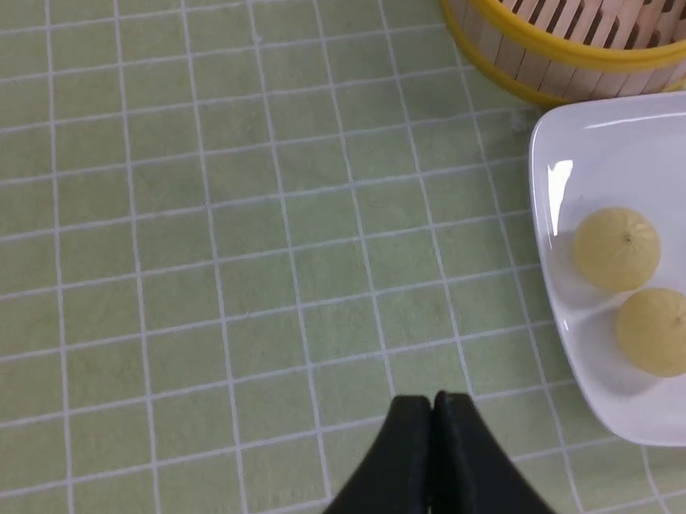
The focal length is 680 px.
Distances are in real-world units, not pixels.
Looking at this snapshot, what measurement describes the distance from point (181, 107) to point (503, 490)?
46.5 centimetres

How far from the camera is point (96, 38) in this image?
527 mm

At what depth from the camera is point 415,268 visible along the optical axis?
1.508 feet

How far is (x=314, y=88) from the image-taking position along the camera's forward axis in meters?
0.511

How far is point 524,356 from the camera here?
437 millimetres

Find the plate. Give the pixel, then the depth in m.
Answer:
[673, 135], 0.483 m

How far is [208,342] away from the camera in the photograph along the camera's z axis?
44.5 cm

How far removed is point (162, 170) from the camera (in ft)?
1.603

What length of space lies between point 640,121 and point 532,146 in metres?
0.091

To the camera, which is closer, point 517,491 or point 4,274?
point 517,491

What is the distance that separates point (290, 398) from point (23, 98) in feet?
0.943

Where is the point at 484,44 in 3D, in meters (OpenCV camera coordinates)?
(0.099, -0.150, 0.477)

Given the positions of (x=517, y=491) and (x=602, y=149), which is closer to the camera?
(x=517, y=491)

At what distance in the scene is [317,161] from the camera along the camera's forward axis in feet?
1.606

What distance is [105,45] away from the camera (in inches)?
20.66

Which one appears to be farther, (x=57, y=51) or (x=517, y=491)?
(x=57, y=51)

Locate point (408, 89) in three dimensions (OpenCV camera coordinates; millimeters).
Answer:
(49, -125, 509)

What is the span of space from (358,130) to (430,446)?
0.419 meters
